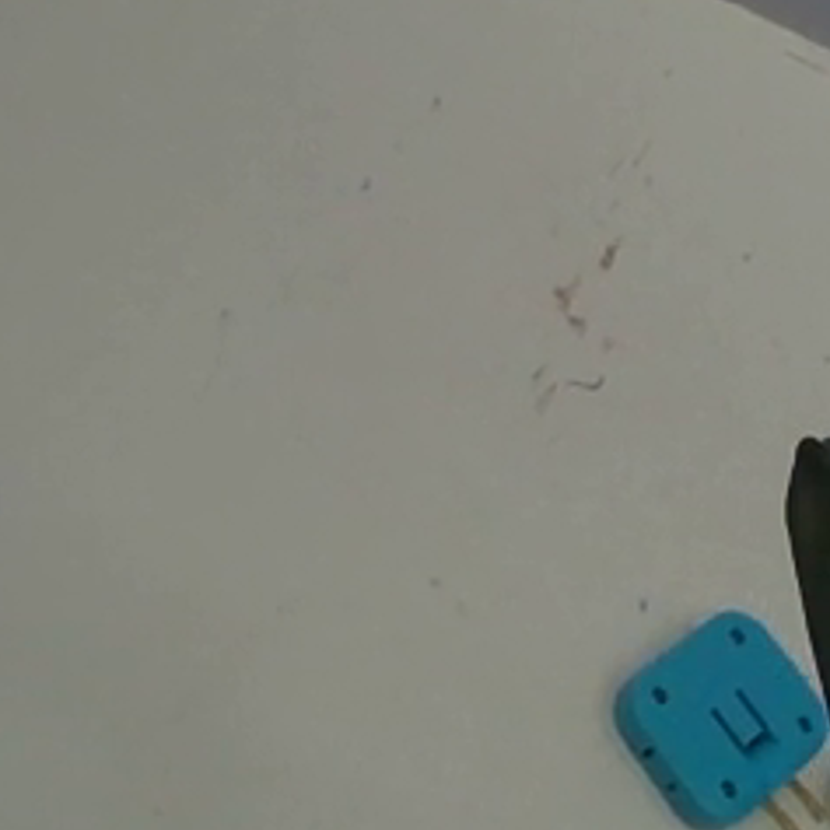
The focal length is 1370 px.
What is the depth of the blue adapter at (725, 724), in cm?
42.9
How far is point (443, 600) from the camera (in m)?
0.47
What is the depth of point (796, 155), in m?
0.66
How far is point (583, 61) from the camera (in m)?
0.65
